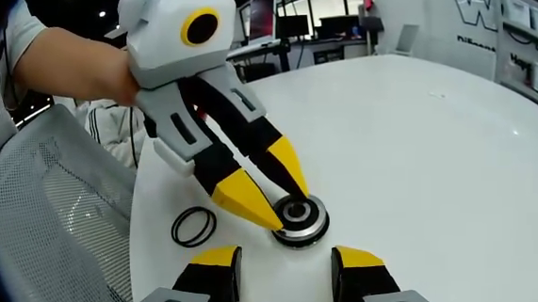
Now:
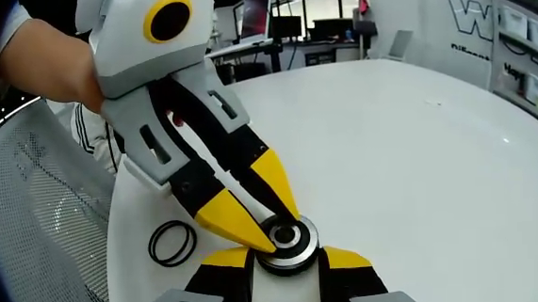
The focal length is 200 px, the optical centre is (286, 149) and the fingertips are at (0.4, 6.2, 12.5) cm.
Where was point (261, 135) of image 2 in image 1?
[275, 126]
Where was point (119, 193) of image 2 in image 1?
[140, 185]
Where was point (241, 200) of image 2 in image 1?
[256, 180]
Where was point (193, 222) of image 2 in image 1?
[212, 205]
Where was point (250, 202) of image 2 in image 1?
[264, 183]
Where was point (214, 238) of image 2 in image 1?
[231, 219]
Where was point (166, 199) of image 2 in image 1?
[188, 180]
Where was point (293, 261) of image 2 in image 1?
[304, 232]
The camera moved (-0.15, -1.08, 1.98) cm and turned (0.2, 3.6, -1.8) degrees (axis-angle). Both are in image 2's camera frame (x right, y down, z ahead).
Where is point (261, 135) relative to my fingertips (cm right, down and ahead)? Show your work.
Same point in image 1: (275, 126)
Lens distortion: small
With the camera's turn undone = (275, 126) rotated by (-0.2, -3.6, 1.8) degrees = (263, 126)
Shift in y = 126 - 135 = -9 px, too small to triangulate
Estimated depth: about 26.3 cm
Right of the camera = (x - centre x) * depth / focal length = (261 - 286) * 26.3 / 200 = -3.3 cm
Down from the camera = (y - centre y) * depth / focal length = (135 - 149) * 26.3 / 200 = -1.8 cm
Offset = (right, down, depth) - fingertips = (-3.3, -1.8, 26.3) - (0.4, 6.2, 12.5) = (-3.7, -8.0, 13.8) cm
Between the fingers? no
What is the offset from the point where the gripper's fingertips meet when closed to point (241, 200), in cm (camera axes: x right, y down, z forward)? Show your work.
Same point in image 1: (256, 180)
Lens distortion: too large to triangulate
Estimated depth: about 17.1 cm
Right of the camera: about -4.0 cm
Down from the camera: about 4.6 cm
Offset = (right, down, depth) - fingertips = (-4.0, 4.6, 17.1) - (0.4, 6.2, 12.5) = (-4.4, -1.6, 4.6) cm
Between the fingers? no
